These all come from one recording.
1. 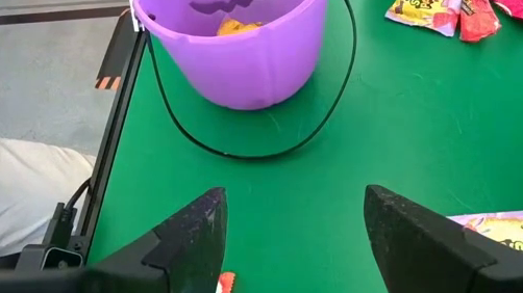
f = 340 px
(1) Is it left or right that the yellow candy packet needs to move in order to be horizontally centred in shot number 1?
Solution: Left
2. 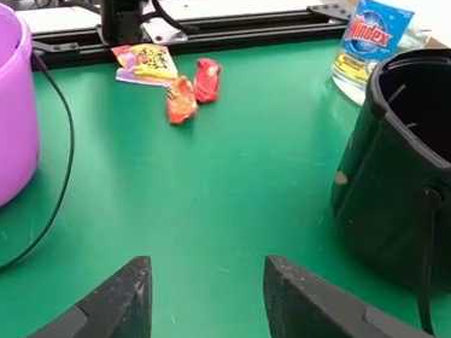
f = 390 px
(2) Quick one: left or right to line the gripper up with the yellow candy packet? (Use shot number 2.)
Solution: Left
